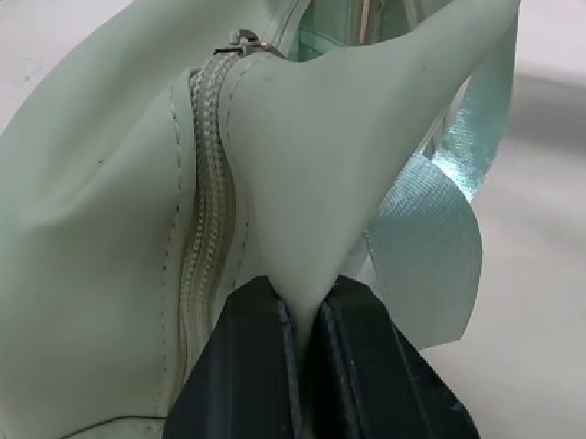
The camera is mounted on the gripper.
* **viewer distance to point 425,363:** 6.9 cm.
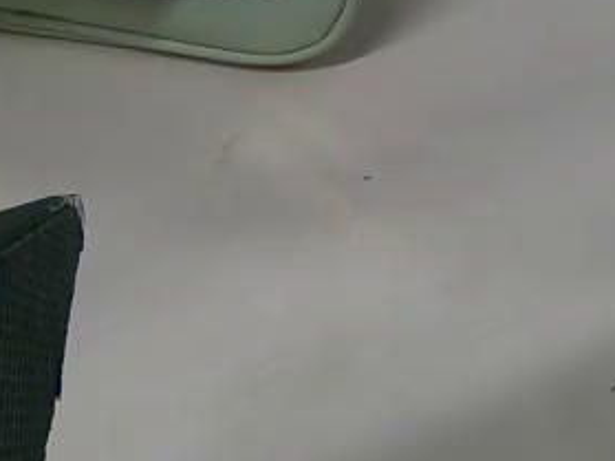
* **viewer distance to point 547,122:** 24.9 cm.
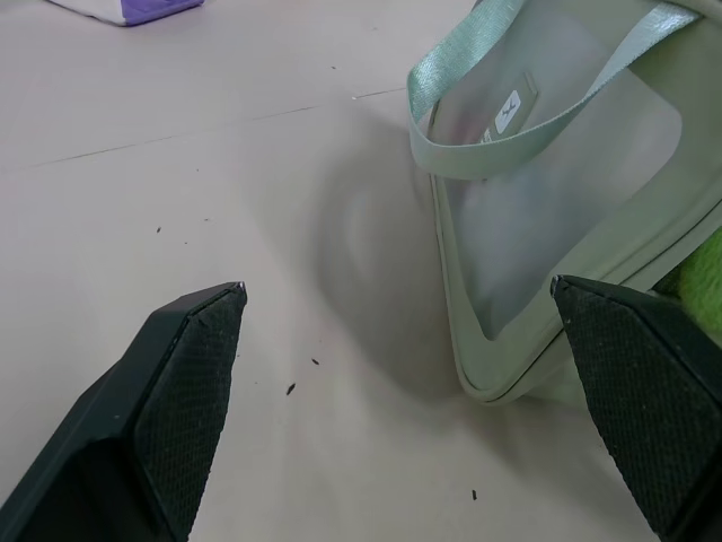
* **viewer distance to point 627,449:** 7.5 cm.
